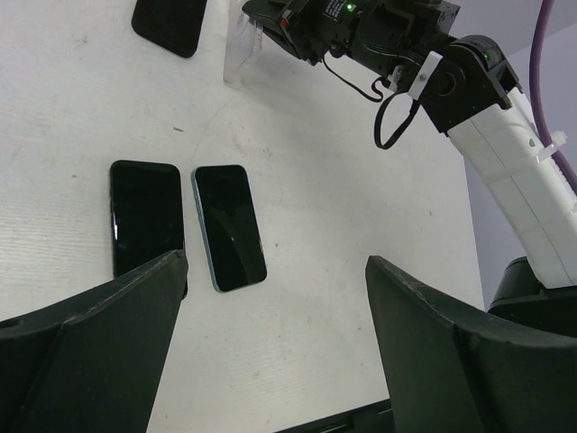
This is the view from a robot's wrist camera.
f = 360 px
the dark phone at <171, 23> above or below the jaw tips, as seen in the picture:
Above.
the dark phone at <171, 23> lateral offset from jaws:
Left: 0.138 m.
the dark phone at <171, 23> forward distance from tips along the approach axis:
0.365 m.
